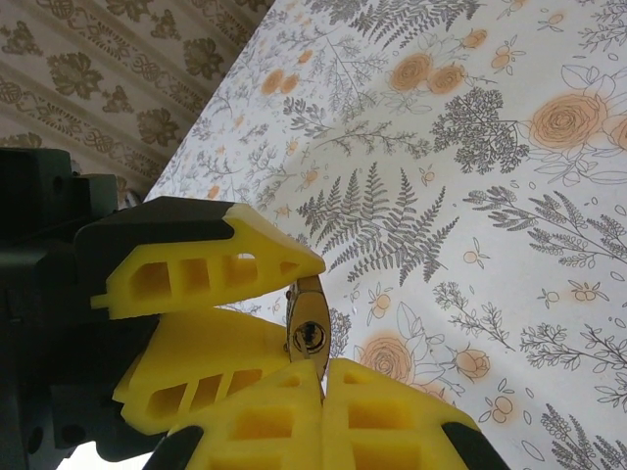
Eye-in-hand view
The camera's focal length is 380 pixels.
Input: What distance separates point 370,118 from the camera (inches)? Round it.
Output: About 14 inches
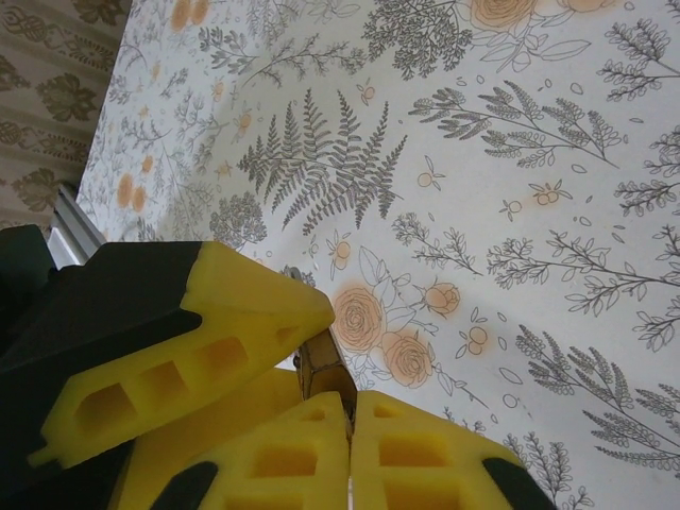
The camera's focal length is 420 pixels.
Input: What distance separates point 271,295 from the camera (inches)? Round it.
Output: About 4 inches
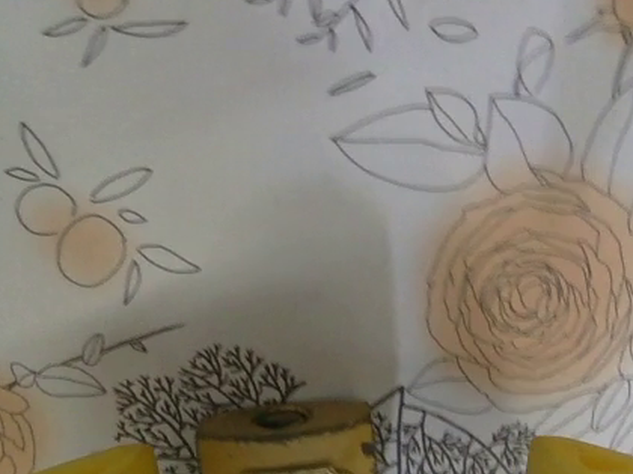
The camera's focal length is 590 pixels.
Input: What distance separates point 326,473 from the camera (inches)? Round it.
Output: About 4 inches
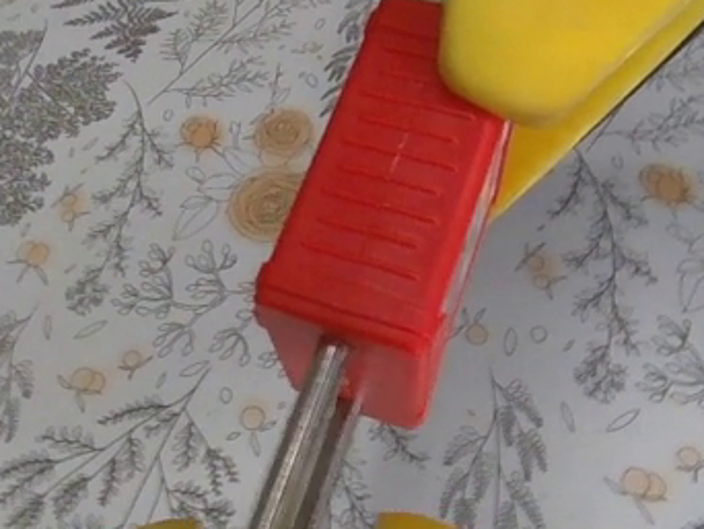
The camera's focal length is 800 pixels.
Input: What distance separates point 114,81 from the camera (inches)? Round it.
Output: About 15 inches
